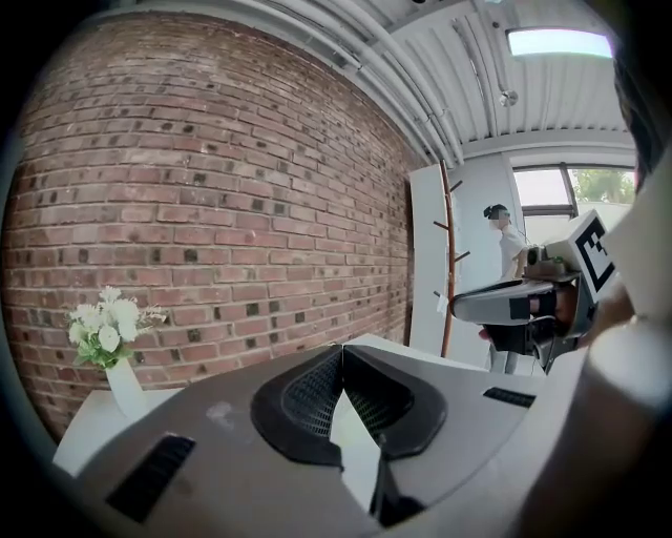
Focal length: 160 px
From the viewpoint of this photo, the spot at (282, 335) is 549 mm away.
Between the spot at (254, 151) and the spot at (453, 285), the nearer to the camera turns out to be the spot at (254, 151).
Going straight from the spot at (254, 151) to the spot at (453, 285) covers 1063 mm.
